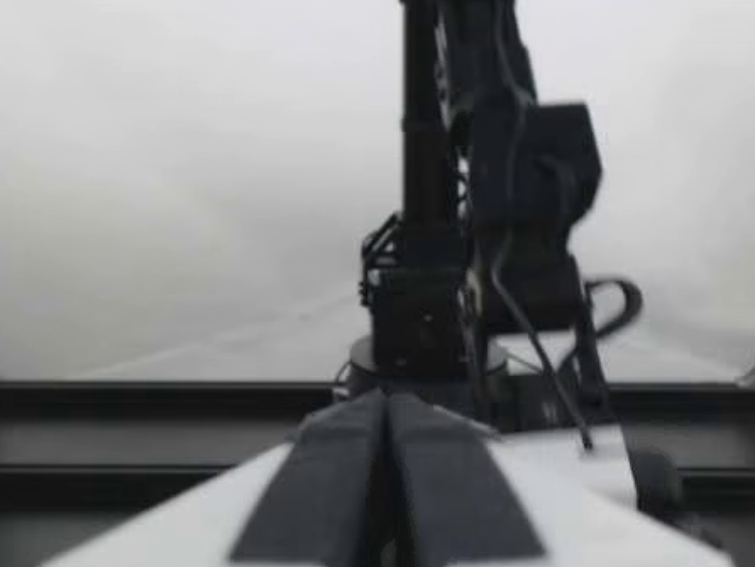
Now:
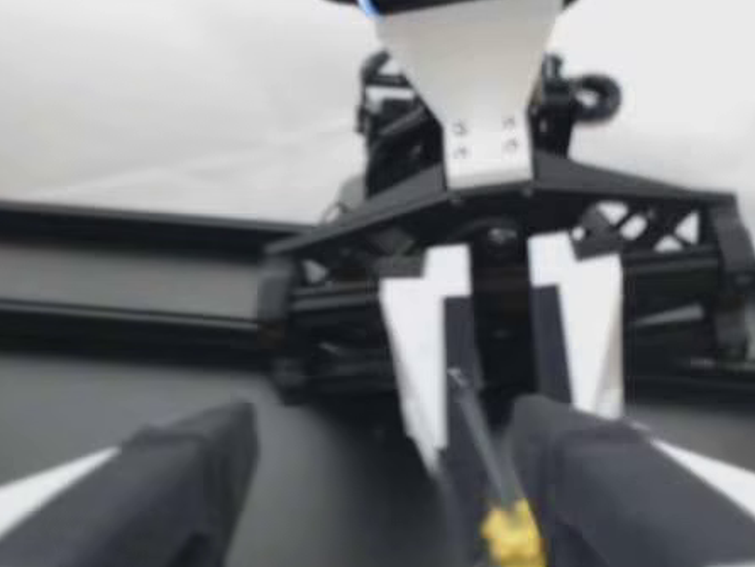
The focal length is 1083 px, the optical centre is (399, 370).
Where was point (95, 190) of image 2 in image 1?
[137, 367]
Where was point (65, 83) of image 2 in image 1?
[108, 278]
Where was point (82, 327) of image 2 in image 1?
[136, 484]
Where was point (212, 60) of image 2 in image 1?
[234, 248]
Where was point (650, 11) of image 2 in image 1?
[606, 179]
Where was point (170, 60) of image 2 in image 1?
[198, 251]
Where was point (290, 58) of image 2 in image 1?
[301, 241]
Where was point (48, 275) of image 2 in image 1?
[102, 442]
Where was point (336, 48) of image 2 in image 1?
[340, 230]
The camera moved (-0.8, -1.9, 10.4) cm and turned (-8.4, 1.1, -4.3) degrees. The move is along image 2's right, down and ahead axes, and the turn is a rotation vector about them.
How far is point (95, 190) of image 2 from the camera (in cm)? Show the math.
Same point in image 1: (137, 367)
Lens distortion: small
Corrected for the turn = (137, 367) rotated by (8.4, -1.1, 4.3) degrees = (118, 186)
Shift in x = 118 - 95 = 23 px
Pixels from centre = 118 - 399 = -281 px
Depth = (focal length * move right - pixels from centre * move ahead) / shift = (1083 * (-0.8) - (-281) * 10.4) / 23 = (-866.4 - (-2922.4)) / 23 = 2056 / 23 = 89.4 cm
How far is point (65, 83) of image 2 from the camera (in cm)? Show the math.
Same point in image 1: (108, 278)
Lens distortion: small
Corrected for the turn = (108, 278) rotated by (8.4, -1.1, 4.3) degrees = (92, 91)
Shift in x = 92 - 65 = 27 px
Pixels from centre = 92 - 399 = -307 px
Depth = (focal length * move right - pixels from centre * move ahead) / shift = (1083 * (-0.8) - (-307) * 10.4) / 27 = (-866.4 - (-3192.8)) / 27 = 2326.4 / 27 = 86.2 cm
